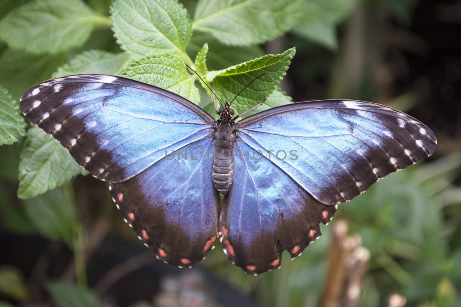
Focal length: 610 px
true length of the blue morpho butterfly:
11 centimeters
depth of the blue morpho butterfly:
18 centimeters
